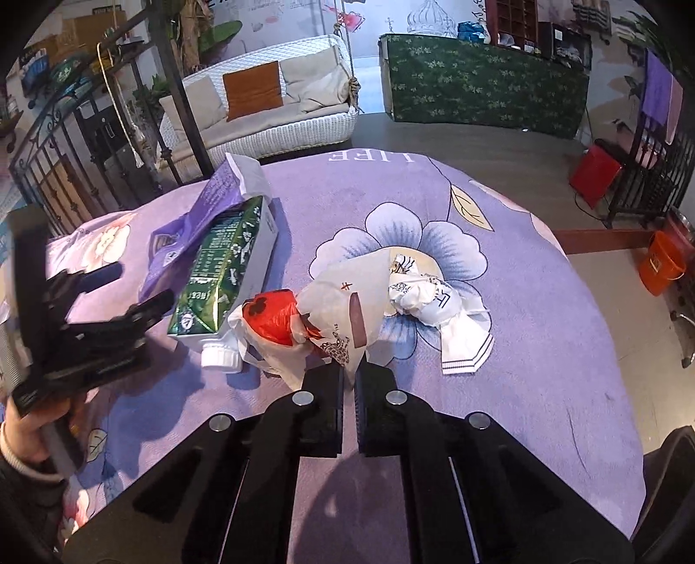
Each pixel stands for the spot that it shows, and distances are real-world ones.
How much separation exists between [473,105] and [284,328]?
229.6 cm

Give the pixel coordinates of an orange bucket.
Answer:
[660,264]

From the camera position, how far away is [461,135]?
5.184 ft

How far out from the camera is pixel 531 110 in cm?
154.0

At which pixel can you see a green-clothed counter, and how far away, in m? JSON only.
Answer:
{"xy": [482, 86], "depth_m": 1.485}

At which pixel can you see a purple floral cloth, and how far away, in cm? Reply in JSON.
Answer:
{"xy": [529, 416], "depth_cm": 12.2}

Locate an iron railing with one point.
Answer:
(65,165)

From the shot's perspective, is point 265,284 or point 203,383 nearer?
point 203,383

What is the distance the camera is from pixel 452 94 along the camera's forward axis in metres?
1.578

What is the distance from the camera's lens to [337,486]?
0.121 m

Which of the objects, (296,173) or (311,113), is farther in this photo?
(311,113)

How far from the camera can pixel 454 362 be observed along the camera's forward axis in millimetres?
158

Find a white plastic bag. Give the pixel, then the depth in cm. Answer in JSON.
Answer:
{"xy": [343, 299], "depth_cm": 10.9}

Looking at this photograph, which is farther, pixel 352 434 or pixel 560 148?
pixel 560 148

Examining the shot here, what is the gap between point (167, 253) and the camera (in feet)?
0.700

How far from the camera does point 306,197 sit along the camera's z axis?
268mm

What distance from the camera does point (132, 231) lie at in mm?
297

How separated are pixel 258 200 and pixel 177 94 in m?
0.691

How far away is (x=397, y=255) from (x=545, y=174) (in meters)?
1.641

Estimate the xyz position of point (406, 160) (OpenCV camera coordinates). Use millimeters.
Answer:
(67, -143, 291)

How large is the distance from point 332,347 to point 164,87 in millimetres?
2413

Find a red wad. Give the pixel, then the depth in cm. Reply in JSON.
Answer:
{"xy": [273, 316], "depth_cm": 12.1}

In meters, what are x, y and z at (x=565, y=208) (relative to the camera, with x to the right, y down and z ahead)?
(1.089, -0.365, 0.986)
